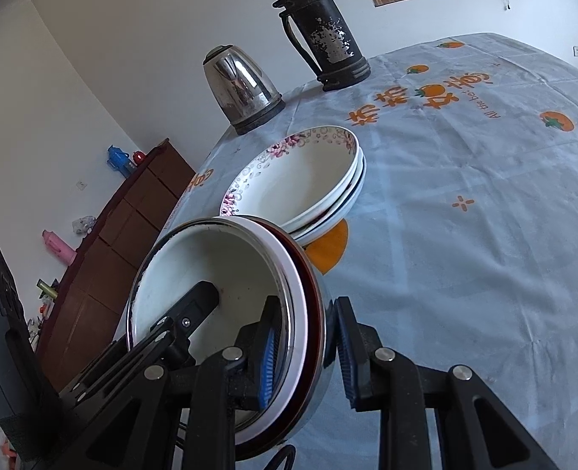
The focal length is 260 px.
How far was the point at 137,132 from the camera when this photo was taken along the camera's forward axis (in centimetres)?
226.1

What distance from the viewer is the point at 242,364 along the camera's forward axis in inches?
3.00

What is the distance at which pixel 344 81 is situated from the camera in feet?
1.724

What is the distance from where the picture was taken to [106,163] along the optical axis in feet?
6.803

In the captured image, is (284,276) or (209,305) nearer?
(284,276)

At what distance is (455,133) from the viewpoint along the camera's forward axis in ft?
0.828

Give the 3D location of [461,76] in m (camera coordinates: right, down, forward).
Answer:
(0.310, -0.293, 0.332)

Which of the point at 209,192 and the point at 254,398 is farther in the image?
the point at 209,192

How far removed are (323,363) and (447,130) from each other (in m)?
0.311

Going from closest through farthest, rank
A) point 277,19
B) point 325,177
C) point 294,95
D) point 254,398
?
1. point 254,398
2. point 325,177
3. point 294,95
4. point 277,19

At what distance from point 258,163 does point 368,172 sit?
0.492 feet

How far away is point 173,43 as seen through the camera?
1.516 metres

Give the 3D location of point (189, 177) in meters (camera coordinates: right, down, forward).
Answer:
(-1.025, -0.582, 2.498)

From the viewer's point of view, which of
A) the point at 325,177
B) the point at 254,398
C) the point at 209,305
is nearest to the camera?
the point at 254,398

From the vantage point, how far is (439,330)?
0.144m

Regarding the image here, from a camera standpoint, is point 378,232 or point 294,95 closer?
point 378,232

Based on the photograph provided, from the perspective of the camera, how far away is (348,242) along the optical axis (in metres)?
0.237

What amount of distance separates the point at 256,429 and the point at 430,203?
8.76 inches

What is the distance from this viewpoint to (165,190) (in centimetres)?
220.0

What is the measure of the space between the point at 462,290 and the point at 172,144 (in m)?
2.720

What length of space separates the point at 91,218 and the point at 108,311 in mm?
850

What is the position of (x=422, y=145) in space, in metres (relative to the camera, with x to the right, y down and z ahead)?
(0.158, -0.107, 0.268)

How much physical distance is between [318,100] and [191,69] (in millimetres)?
1779
